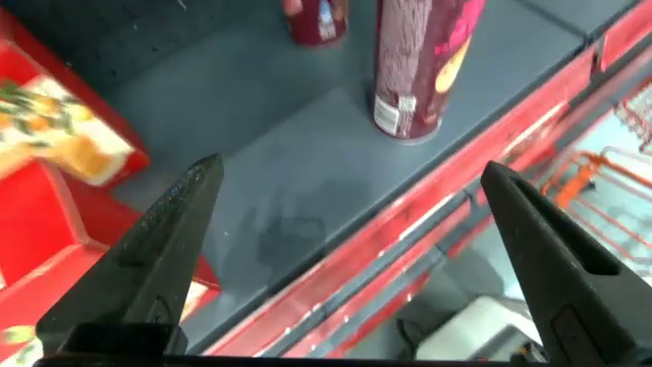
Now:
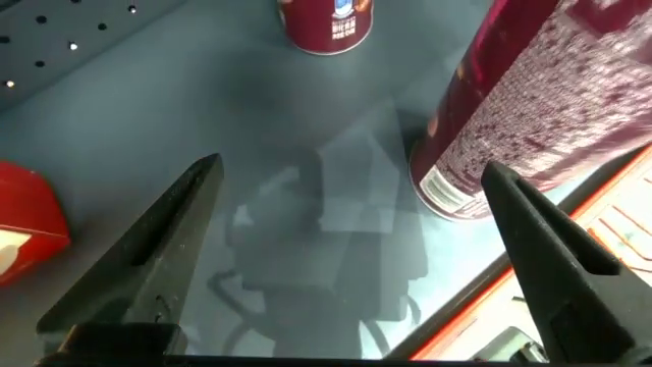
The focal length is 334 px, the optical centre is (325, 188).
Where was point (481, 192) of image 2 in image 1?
[400, 102]
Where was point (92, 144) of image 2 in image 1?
[162, 107]
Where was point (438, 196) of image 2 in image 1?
[384, 120]
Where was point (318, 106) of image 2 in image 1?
[311, 80]
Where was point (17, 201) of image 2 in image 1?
[123, 128]
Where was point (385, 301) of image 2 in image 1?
[353, 190]
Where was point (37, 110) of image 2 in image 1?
[126, 89]
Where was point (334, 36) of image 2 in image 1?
[321, 36]
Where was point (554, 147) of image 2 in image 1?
[411, 50]
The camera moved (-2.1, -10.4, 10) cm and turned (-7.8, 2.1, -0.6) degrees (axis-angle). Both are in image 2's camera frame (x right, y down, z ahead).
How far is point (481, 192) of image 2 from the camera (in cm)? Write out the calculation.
In image 1: (400, 102)
Lens distortion: small
With the camera's turn undone = (400, 102) rotated by (7.8, -2.1, 0.6) degrees = (392, 53)
Shift in y = 53 - 192 = -139 px
Pixels from centre = 53 - 188 = -135 px
Depth = (focal length * move down - pixels from centre * move ahead) / shift = (334 * (-10.4) - (-135) * 10) / (-139) = (-3473.6 - (-1350)) / (-139) = -2123.6 / (-139) = 15.3 cm
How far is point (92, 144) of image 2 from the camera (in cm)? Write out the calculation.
In image 1: (162, 107)
Lens distortion: small
With the camera's turn undone = (162, 107) rotated by (7.8, -2.1, 0.6) degrees = (140, 53)
Shift in y = 53 - 144 = -91 px
Pixels from centre = 53 - 188 = -135 px
Depth = (focal length * move down - pixels from centre * move ahead) / shift = (334 * (-10.4) - (-135) * 10) / (-91) = (-3473.6 - (-1350)) / (-91) = -2123.6 / (-91) = 23.3 cm
